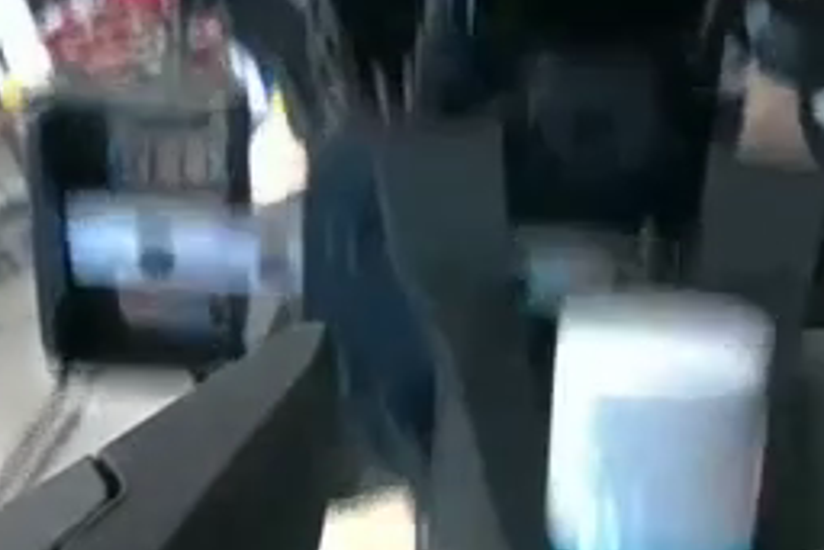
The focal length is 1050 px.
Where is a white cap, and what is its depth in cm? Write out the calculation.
Pixel: (664, 358)
Opposite edges: (551, 422), (763, 436)
Apparent size = √((763 - 551)² + (436 - 422)²) = 212 px
Actual size ≈ 2.1 cm
Distance from the camera = focal length × actual size / apparent size = 1050 × 2.1 / 212 = 10.4 cm
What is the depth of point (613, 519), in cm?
10.4
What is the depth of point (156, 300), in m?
0.19
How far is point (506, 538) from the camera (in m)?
0.12
